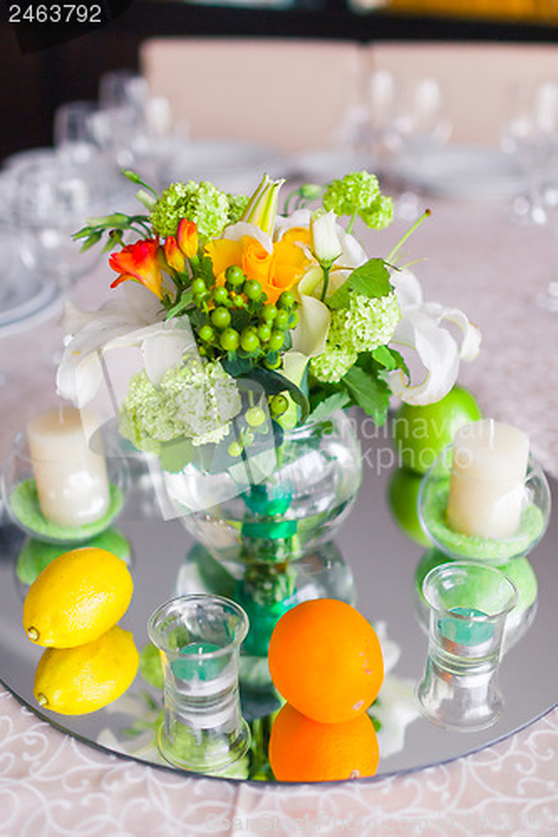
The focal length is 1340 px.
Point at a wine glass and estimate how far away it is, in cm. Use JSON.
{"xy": [413, 131], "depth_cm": 161.6}
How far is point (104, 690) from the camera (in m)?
0.858
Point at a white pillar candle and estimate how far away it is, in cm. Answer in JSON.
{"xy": [67, 469], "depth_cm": 98.3}
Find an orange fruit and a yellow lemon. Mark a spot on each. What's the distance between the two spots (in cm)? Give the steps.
Orange fruit: pixel (325, 660), depth: about 81.5 cm
Yellow lemon: pixel (77, 598), depth: about 86.7 cm
Gap across the image: about 16.2 cm
Depth gap = 86.7 - 81.5 = 5.2 cm
Total distance = sqrt(gap across the image^2 + depth gap^2) = sqrt(16.2^2 + 5.2^2) = 17.0 cm
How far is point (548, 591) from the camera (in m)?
0.942
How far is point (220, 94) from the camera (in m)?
2.057
